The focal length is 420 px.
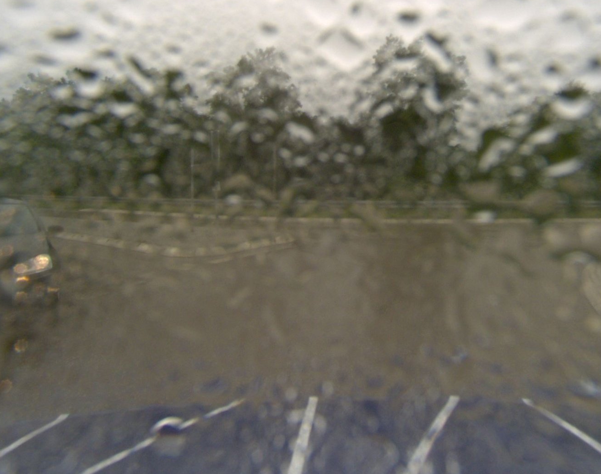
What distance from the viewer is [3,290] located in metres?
4.60

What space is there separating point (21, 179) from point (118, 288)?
2135 inches

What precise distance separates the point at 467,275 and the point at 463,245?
431 centimetres

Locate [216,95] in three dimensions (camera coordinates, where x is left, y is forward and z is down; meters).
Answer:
(6.06, 29.60, -10.34)

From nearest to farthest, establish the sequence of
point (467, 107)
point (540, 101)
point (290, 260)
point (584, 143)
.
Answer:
1. point (290, 260)
2. point (467, 107)
3. point (584, 143)
4. point (540, 101)

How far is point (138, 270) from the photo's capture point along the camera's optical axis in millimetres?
8833

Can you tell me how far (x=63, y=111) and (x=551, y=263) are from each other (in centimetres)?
4139

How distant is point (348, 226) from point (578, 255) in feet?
32.2

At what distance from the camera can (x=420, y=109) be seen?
2429 centimetres

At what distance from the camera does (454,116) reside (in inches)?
963

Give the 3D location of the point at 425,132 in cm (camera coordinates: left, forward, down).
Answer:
(-771, 2478, -641)

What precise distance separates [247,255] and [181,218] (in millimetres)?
12654

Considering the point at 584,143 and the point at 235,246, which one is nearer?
the point at 235,246

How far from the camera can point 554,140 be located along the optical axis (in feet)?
93.4

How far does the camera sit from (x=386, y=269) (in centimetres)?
858

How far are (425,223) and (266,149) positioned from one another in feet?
61.7

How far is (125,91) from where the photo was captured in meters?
32.6

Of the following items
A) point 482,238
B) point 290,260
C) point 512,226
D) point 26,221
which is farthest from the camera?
point 512,226

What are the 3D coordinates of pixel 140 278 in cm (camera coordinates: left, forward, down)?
(297, 801, 73)

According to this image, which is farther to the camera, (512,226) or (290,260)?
(512,226)

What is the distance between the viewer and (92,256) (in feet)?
34.4

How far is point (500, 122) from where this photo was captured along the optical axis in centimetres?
4325
